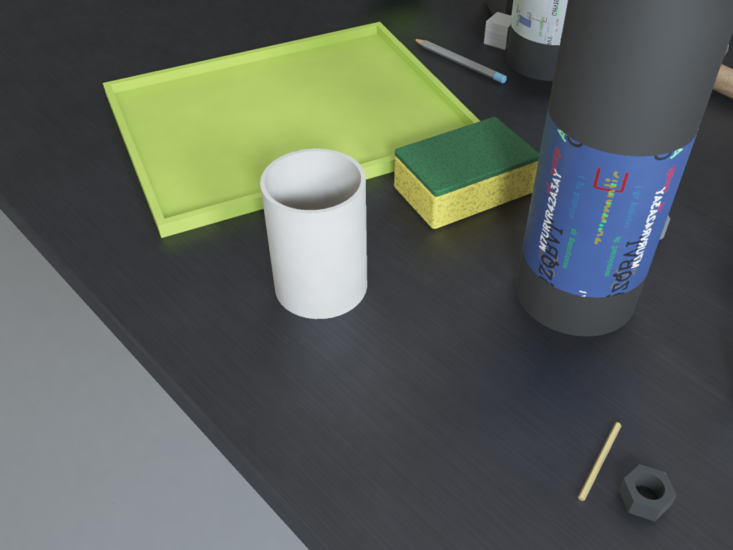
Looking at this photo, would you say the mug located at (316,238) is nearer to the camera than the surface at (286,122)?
Yes.
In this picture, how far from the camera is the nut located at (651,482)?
443 millimetres.
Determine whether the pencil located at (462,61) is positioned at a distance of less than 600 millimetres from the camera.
No.
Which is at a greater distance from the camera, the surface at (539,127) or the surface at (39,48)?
The surface at (39,48).
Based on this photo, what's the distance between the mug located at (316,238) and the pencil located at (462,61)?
391 millimetres.
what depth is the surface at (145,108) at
744 millimetres.
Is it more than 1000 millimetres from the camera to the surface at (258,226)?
No.
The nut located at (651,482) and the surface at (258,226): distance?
352 millimetres.
